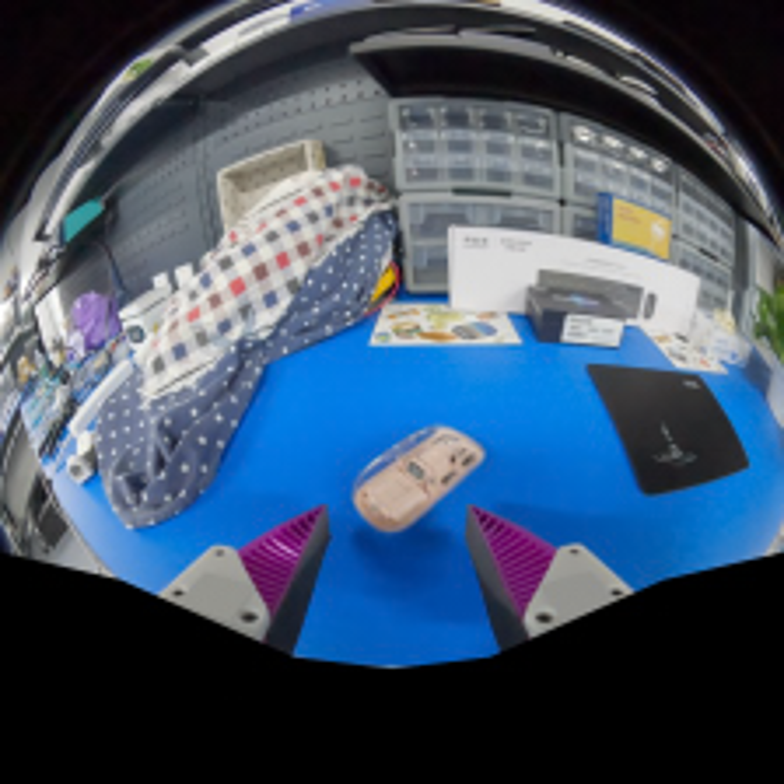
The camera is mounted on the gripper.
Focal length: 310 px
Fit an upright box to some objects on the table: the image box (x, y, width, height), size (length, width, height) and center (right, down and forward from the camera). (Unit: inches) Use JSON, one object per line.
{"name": "transparent beige computer mouse", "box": [354, 427, 132, 105], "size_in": [4.2, 2.3, 0.7], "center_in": [0.7, 2.5, 9.3]}

